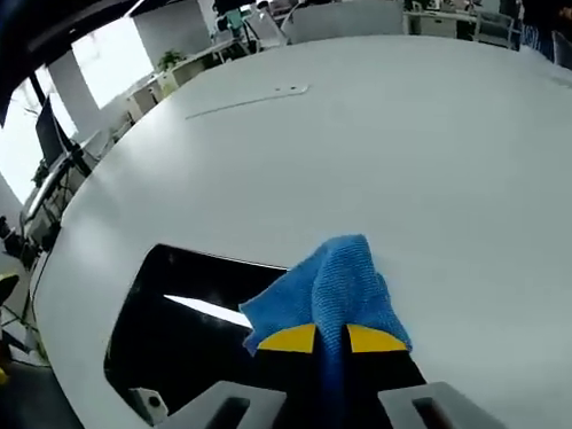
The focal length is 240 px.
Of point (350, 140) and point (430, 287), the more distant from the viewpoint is point (350, 140).
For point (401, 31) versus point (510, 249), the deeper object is point (401, 31).
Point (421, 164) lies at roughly 20cm from the camera.
